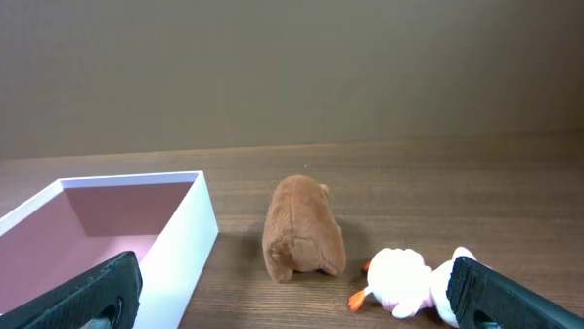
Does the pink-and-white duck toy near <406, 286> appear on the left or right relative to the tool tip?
That's right.
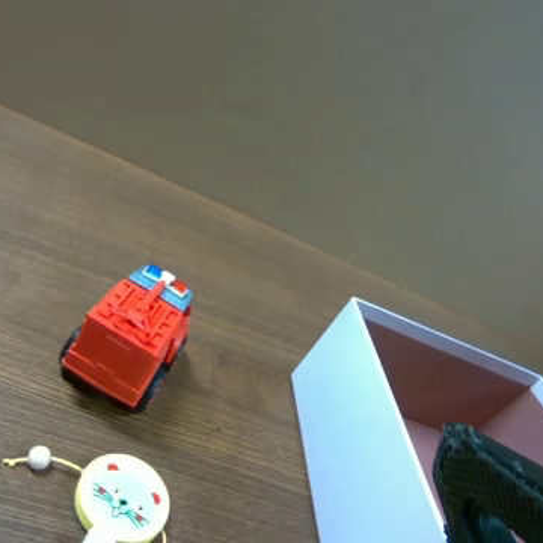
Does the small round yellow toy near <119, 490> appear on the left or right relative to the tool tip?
That's left.
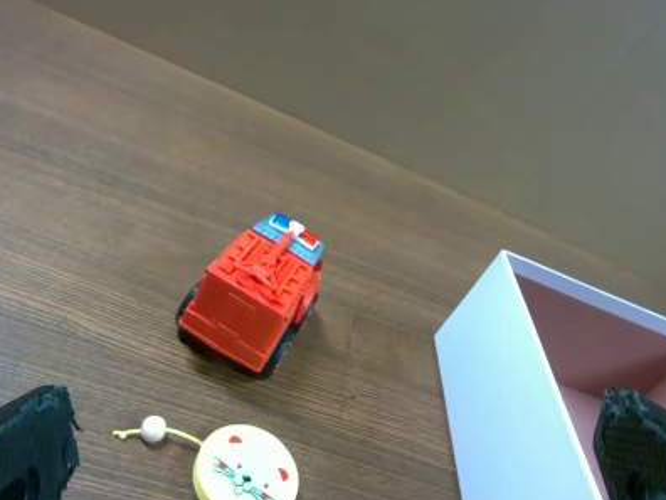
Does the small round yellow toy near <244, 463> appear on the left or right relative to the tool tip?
That's left.
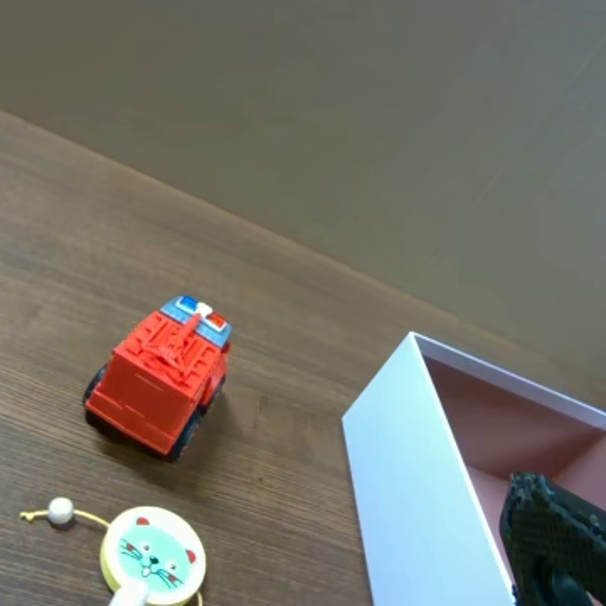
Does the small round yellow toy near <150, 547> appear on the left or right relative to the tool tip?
That's left.
